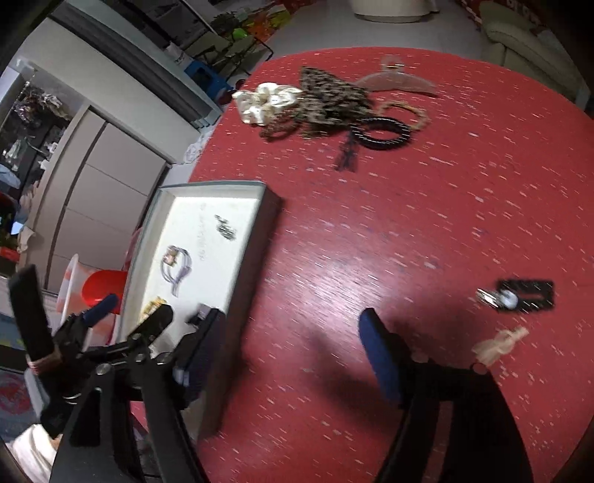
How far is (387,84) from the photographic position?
0.699 ft

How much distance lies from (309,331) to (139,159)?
1580mm

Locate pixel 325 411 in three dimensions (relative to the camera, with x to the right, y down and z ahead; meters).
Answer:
(0.031, 0.138, 0.165)

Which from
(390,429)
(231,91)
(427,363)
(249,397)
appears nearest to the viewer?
(427,363)

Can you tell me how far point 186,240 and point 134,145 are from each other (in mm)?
1385

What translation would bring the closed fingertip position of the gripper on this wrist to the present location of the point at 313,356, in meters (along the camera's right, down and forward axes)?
(0.019, 0.052, 0.055)

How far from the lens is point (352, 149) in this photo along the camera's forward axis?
0.722ft

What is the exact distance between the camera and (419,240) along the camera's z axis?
0.566 feet

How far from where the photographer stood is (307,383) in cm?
17.9

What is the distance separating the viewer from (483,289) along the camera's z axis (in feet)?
0.45

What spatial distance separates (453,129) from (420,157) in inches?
2.58

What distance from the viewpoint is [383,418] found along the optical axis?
0.14m

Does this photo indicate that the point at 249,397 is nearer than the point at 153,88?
Yes

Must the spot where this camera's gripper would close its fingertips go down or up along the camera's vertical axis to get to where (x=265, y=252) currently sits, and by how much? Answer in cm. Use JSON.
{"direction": "up", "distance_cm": 3.8}

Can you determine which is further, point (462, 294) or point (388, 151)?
point (388, 151)

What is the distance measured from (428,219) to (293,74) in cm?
33.6

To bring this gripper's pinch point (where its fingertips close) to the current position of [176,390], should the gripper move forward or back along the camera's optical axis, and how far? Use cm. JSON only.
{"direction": "back", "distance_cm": 6.6}

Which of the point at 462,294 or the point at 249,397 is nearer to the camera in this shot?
the point at 462,294

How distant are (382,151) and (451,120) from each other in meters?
0.10

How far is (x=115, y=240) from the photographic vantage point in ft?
3.92

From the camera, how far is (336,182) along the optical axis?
219 mm

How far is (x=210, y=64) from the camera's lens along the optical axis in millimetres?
1255

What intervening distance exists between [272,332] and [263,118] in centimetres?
27.1

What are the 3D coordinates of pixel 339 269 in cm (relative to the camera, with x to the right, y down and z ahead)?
(4.2, 1.4, 19.6)

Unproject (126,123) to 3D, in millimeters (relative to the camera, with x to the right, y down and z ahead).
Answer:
(-976, -774, 926)

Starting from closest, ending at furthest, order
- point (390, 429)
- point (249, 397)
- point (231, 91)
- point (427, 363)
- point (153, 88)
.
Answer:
1. point (427, 363)
2. point (390, 429)
3. point (249, 397)
4. point (153, 88)
5. point (231, 91)

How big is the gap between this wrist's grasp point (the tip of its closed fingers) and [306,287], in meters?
0.08
